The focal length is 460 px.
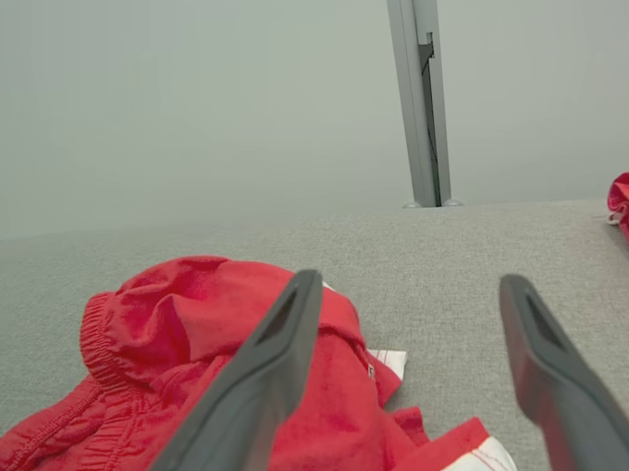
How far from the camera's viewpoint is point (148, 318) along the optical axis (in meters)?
0.264

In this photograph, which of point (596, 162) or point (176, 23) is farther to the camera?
point (176, 23)

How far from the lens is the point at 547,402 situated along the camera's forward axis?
0.071 m

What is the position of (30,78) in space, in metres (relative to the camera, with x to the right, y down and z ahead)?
(-0.478, -0.268, 0.895)

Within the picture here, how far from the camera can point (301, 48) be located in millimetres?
696

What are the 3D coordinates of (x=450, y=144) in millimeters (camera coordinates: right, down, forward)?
(210, -144, 683)

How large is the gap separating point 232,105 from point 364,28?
0.829ft

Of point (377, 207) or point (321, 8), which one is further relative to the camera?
point (377, 207)

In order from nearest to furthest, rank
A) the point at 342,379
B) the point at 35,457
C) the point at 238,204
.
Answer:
the point at 342,379 → the point at 35,457 → the point at 238,204

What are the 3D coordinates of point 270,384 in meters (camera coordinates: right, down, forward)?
(-0.007, 0.025, 0.077)

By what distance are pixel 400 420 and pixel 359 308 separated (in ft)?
0.371

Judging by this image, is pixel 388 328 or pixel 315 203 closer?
pixel 388 328

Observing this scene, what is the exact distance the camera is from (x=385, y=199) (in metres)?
0.760

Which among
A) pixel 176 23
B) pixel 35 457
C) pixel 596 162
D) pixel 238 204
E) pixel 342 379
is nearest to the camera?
pixel 342 379

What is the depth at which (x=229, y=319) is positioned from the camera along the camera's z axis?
227 mm

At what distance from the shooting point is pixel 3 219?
1.114m

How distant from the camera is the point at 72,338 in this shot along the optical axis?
361 mm

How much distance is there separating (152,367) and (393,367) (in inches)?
5.09

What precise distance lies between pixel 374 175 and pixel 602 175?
14.21 inches

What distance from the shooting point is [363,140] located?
0.727 meters

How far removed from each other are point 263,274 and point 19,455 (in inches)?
5.90

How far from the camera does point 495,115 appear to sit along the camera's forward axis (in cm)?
63.7

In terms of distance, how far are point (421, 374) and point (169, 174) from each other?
2.459ft
